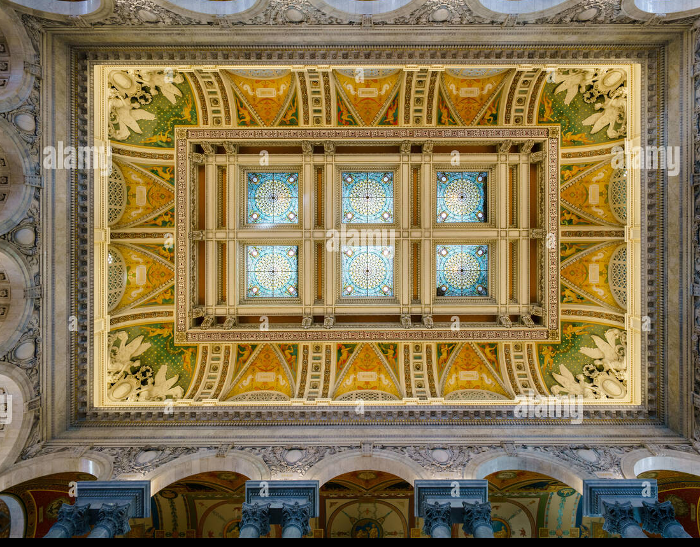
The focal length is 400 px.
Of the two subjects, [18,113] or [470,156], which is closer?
[18,113]

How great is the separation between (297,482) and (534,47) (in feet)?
36.8

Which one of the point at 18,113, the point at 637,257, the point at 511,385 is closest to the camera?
the point at 18,113

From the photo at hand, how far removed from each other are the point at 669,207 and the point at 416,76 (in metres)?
7.24

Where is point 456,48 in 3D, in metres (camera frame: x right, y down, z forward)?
(2.52, -5.33, 9.32)

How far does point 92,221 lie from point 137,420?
17.0 feet

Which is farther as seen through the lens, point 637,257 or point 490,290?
point 490,290

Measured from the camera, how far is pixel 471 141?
12.1 metres

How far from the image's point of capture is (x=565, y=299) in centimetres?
1246

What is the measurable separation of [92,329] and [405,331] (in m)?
8.51

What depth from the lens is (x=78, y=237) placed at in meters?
10.0

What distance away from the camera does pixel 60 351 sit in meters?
9.79

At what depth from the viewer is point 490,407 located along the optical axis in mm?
9991

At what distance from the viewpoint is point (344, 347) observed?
12.8 m

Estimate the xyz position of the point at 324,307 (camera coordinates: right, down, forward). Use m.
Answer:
(-0.81, 1.08, 12.87)

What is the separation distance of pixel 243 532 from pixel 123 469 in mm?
3424

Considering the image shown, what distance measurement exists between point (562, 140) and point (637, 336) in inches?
239

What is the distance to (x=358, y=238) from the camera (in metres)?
13.1

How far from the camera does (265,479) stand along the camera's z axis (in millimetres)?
8894

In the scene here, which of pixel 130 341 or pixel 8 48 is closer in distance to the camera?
pixel 8 48

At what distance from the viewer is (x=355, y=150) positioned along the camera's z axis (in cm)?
1291

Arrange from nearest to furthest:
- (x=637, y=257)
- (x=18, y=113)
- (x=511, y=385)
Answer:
1. (x=18, y=113)
2. (x=637, y=257)
3. (x=511, y=385)

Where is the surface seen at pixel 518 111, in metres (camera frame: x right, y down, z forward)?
(5.10, -4.90, 11.91)
